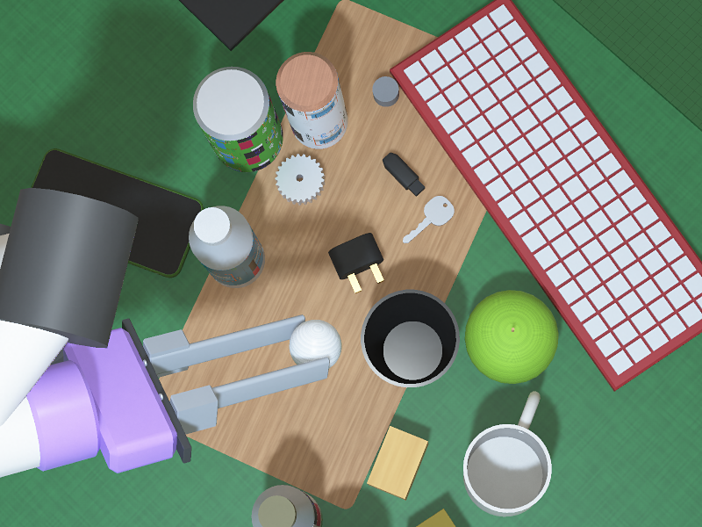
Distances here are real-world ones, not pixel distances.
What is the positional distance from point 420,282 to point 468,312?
51 millimetres

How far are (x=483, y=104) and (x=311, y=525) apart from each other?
41.7 cm

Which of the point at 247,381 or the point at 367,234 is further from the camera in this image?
the point at 367,234

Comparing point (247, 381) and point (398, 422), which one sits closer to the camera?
point (247, 381)

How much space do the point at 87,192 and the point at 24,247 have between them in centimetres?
44.0

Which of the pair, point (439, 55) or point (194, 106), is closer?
point (194, 106)

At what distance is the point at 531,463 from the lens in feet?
4.815

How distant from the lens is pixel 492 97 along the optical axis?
4.977 feet

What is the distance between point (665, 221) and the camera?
1.489 meters

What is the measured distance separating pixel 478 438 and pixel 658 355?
0.197 m

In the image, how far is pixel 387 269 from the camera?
1.511 metres

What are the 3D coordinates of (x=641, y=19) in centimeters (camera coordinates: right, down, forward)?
(41.2, -34.6, 236.0)

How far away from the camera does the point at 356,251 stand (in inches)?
58.72

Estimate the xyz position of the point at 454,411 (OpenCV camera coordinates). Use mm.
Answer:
(92, 132, 1484)

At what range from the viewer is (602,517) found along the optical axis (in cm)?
145.9

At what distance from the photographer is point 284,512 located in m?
1.338

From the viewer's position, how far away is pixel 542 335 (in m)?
1.423

